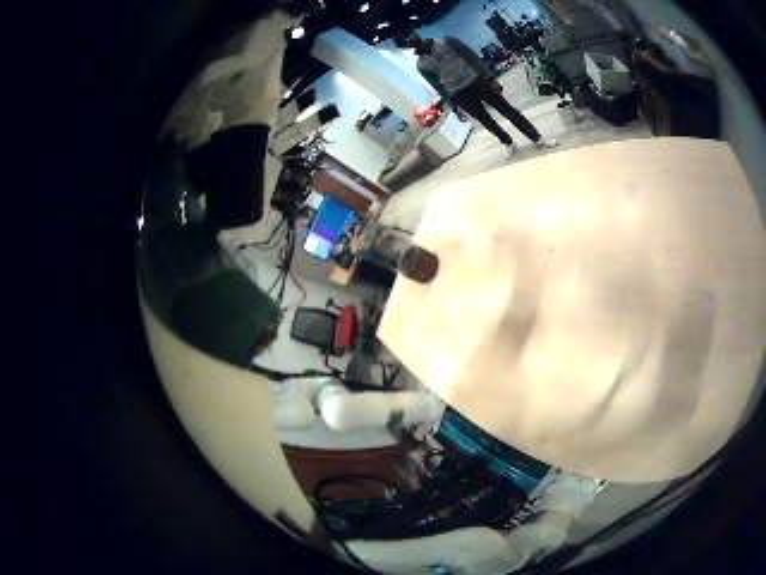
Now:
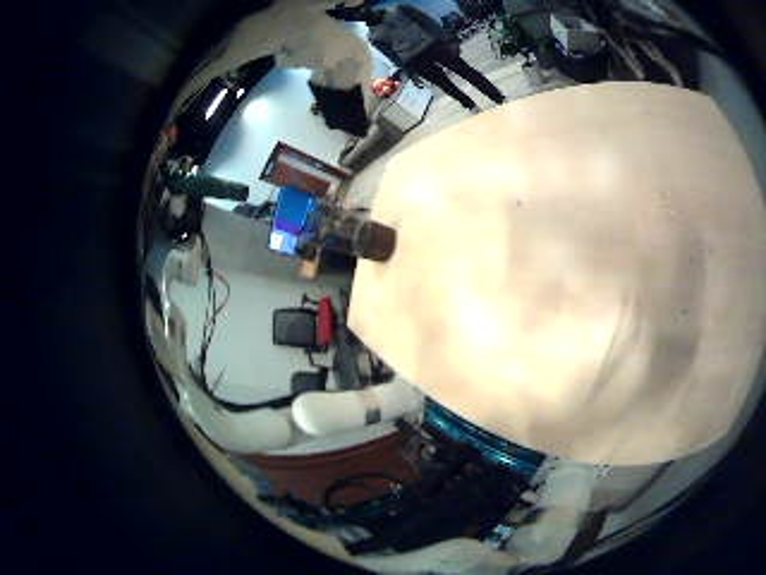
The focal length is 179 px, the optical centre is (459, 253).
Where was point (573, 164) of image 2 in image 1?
[598, 217]
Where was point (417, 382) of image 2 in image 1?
[441, 393]
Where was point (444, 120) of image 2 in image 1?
[481, 154]
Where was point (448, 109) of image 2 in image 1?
[486, 143]
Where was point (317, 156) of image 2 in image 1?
[357, 171]
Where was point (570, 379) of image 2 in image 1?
[578, 401]
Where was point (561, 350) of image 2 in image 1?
[573, 376]
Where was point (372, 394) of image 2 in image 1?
[397, 398]
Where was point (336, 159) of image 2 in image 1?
[376, 176]
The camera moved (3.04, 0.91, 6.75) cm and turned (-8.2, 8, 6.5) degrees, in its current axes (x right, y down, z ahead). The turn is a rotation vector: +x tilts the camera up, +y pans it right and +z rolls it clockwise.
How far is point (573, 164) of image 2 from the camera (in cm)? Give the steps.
In image 1: (598, 217)
Lens distortion: too large to triangulate
Estimated depth ≈ 26.7 cm
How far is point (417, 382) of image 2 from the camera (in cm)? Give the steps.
In image 1: (441, 393)
Lens distortion: too large to triangulate
Estimated depth ≈ 35.8 cm
